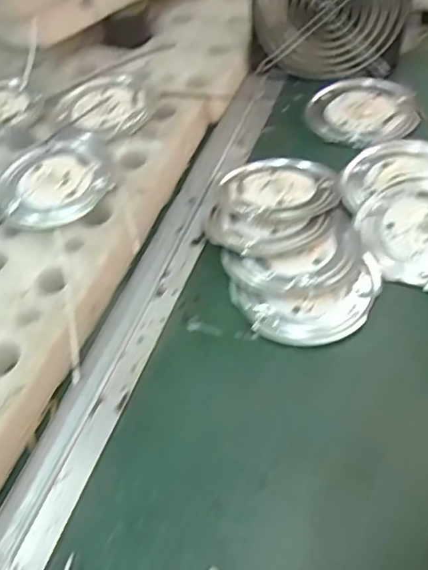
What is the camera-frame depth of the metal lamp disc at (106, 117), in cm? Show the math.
Edge pixels: (52, 120), (152, 95)
Physical size across the view ≈ 10.1 cm
Apparent size = sqrt((152 - 52)^2 + (120 - 95)^2) = 103 px
Focal length ≈ 520 px
Distance = focal length * physical size / apparent size = 520 * 10.1 / 103 = 51.0 cm
